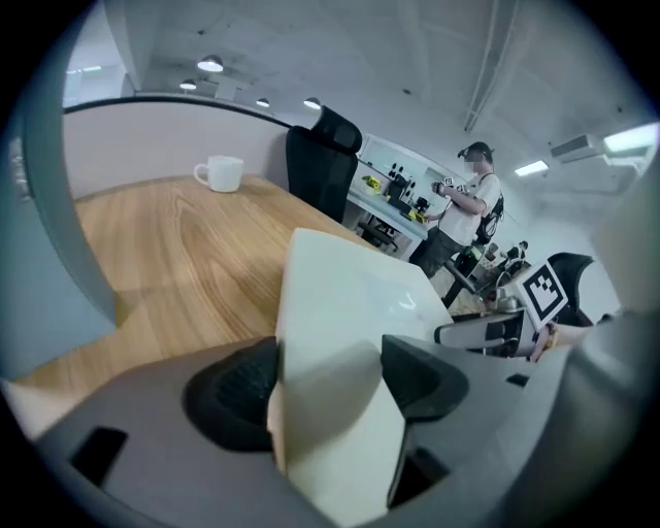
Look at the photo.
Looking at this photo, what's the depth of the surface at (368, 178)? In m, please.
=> 1.24 meters.
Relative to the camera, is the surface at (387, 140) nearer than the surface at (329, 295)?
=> No.
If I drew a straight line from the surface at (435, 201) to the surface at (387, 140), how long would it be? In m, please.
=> 2.27 meters.
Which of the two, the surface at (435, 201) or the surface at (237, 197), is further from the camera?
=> The surface at (435, 201).
